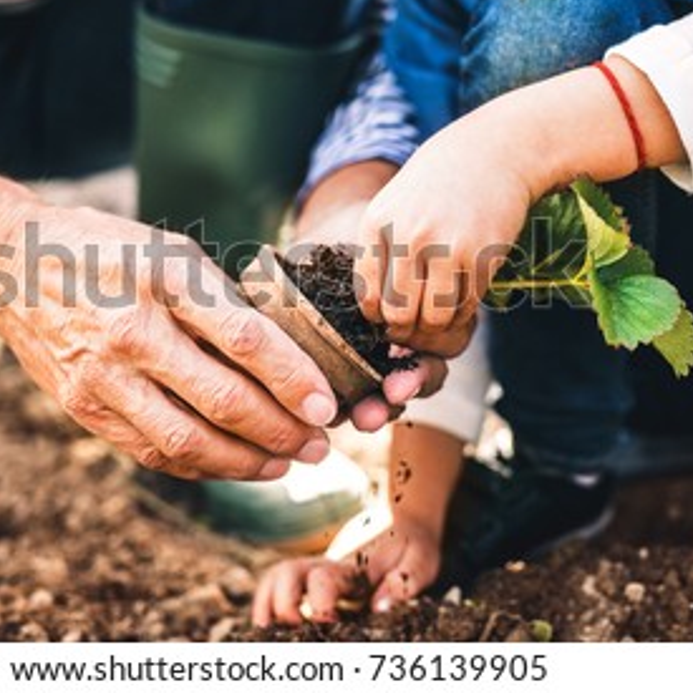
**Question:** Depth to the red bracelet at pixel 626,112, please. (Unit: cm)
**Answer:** 80.1 centimeters or so.

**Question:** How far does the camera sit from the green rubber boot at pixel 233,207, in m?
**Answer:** Looks like 1.113 meters.

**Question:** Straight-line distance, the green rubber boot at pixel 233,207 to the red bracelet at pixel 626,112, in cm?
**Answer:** I'd say 35.0 centimeters.

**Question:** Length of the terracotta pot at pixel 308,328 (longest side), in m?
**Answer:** It's 0.069 meters long.

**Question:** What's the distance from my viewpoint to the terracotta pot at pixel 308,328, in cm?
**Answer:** Around 81.6 centimeters.

